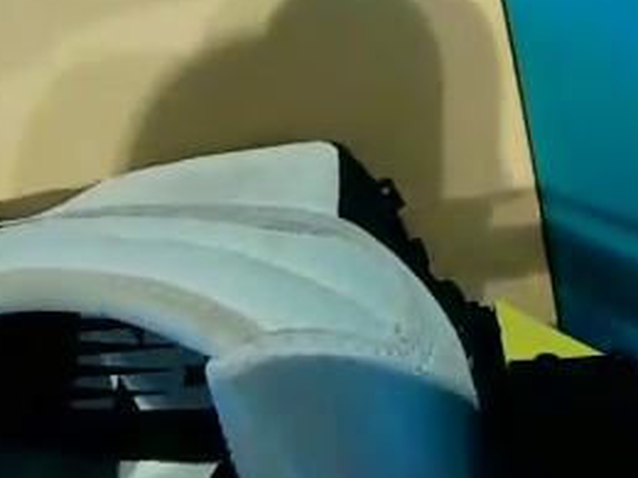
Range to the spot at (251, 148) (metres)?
It's 0.148 m away.
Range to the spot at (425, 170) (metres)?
Its depth is about 0.151 m.
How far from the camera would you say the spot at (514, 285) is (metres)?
Around 0.161 m.
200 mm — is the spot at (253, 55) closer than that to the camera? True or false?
True.
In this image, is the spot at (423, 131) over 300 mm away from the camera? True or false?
False.
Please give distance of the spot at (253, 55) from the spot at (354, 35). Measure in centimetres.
roughly 3.0 cm
